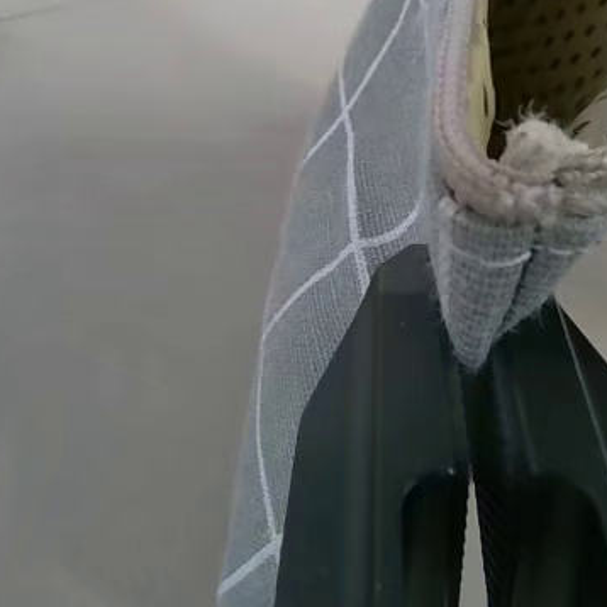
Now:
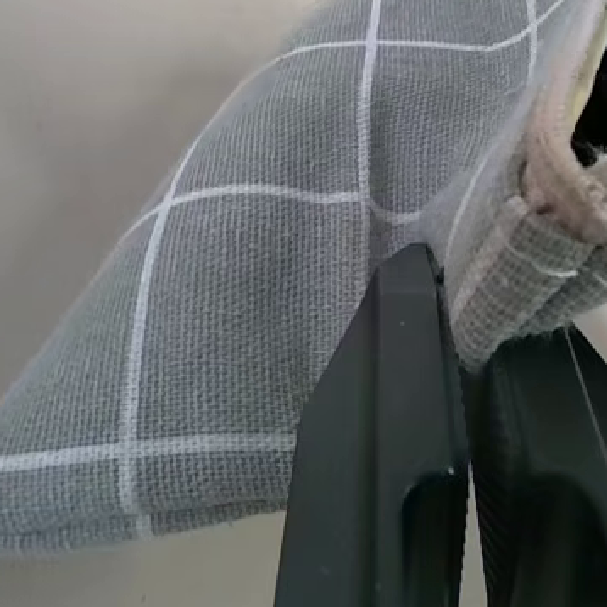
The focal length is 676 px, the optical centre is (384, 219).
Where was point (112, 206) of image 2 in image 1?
[207, 286]
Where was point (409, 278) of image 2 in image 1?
on the gripper
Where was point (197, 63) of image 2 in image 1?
[255, 152]
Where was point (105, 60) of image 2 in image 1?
[181, 173]
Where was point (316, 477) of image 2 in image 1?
on the gripper
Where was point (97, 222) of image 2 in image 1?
[197, 302]
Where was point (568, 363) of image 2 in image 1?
on the gripper
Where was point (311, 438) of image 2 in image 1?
on the gripper
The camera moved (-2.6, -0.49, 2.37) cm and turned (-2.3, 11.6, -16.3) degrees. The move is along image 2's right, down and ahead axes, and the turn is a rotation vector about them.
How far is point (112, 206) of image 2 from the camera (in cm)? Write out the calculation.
Match in image 1: (207, 286)
Lens distortion: small
Corrected for the turn = (207, 286) rotated by (2.3, -11.6, 16.3) degrees = (44, 186)
Disparity in x = 44 - 112 = -68 px
Pixels from centre = 44 - 384 = -340 px
Depth = (focal length · move right - pixels from centre · move ahead) / disparity = (676 · (-2.6) - (-340) · 2.37) / (-68) = (-1757.6 - (-805.8)) / (-68) = -951.8 / (-68) = 14.0 cm
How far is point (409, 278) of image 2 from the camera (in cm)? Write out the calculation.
Match in image 1: it moves with the camera, so can't triangulate
Depth by eye ≈ 7.8 cm
